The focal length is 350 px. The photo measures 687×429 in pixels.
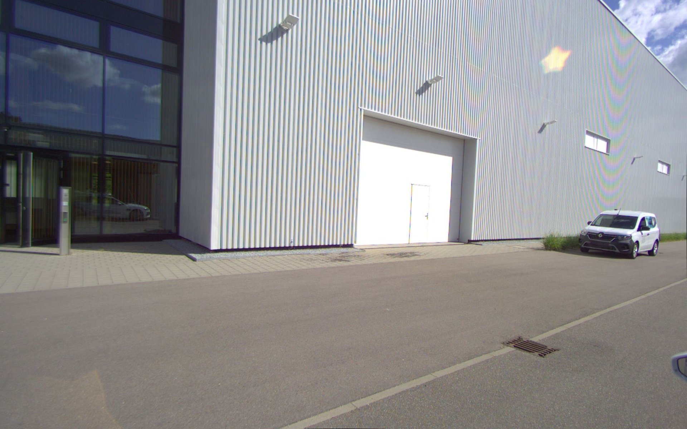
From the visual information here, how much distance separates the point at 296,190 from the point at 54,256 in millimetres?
5746

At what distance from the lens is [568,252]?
13.3 m

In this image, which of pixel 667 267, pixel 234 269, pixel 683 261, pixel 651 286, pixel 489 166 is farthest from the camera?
pixel 489 166

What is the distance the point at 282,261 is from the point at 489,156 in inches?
463

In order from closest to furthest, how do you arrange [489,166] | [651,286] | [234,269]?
1. [234,269]
2. [651,286]
3. [489,166]

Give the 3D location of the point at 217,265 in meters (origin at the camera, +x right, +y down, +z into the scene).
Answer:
(-2.74, 0.99, 7.48)

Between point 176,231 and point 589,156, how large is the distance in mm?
24453

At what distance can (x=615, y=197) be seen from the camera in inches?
1034

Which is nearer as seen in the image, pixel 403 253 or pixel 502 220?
pixel 403 253

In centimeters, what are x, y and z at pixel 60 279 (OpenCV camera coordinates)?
(-464, 98, 573)

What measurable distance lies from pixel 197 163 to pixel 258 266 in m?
3.87

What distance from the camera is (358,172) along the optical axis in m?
12.3

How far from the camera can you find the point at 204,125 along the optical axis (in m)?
9.22

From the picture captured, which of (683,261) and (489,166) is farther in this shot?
(489,166)

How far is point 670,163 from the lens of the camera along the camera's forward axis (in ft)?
116

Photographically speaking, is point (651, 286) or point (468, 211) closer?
point (651, 286)

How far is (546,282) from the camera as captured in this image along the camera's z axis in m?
7.97

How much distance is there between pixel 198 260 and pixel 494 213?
1349 cm

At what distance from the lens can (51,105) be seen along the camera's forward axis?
31.7 ft

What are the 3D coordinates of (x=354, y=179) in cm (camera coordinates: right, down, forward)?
(27, -117, 1140)

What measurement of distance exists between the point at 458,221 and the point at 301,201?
333 inches

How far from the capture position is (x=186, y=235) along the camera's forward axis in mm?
10838

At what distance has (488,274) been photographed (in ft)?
27.8
